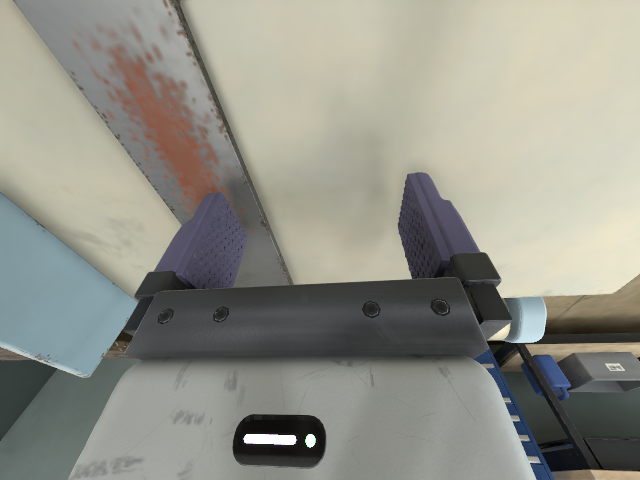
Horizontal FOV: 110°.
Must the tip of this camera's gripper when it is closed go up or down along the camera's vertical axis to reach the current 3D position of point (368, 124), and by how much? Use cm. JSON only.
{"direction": "up", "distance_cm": 4.2}

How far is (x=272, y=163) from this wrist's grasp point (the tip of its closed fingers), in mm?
38

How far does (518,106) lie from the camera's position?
0.359 ft

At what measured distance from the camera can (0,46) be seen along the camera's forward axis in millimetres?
100

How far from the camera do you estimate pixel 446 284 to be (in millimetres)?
63

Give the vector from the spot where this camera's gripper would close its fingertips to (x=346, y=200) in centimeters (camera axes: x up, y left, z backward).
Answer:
(0.9, -2.0, -1.9)

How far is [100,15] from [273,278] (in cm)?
17.0

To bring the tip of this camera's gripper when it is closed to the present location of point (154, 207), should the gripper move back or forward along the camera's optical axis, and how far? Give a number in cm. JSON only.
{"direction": "forward", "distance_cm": 2.7}

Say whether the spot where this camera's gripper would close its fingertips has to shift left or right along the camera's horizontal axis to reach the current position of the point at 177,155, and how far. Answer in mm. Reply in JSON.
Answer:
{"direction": "left", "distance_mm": 75}

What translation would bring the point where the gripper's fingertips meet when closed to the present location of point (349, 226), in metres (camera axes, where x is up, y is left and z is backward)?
(-0.007, -0.024, -0.034)

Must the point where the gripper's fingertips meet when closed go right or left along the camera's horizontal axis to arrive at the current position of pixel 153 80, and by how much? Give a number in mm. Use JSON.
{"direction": "left", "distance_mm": 72}

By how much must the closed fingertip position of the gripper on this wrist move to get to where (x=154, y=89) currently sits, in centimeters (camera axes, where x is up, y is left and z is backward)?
(5.2, 7.3, 2.6)

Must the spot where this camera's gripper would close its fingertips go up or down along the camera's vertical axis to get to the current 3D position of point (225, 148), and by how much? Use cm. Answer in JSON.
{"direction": "up", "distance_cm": 3.2}

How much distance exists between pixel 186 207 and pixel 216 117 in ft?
0.216

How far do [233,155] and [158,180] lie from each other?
0.171ft

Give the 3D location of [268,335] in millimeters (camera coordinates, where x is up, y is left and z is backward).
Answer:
(-26, 14, -61)

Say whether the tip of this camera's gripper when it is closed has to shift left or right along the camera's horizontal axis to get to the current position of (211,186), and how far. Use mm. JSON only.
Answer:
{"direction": "left", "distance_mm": 63}

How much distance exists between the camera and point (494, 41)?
0.307ft

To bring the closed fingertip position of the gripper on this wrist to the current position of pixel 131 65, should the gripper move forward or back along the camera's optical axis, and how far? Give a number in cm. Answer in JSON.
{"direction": "back", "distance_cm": 3.2}

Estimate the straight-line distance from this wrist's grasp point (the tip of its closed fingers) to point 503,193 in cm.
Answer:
11.8
